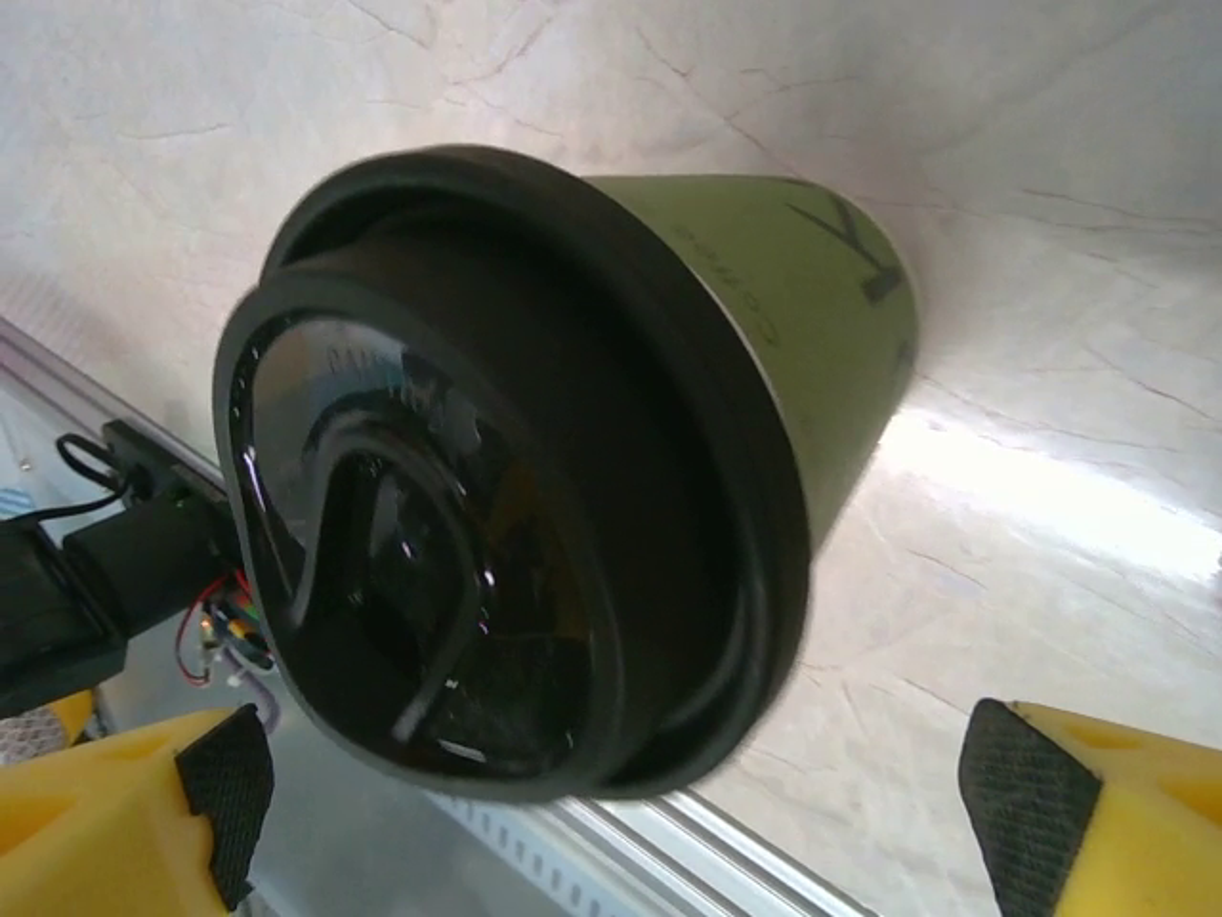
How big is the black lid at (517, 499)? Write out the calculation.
True span ≈ 7.2 cm
Opposite edges: (430, 151), (591, 794)
Span in pixels = √((591 - 430)² + (794 - 151)²) = 663 px
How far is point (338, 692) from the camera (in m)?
0.105
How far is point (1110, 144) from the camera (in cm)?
13.0
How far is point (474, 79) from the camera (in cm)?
20.3
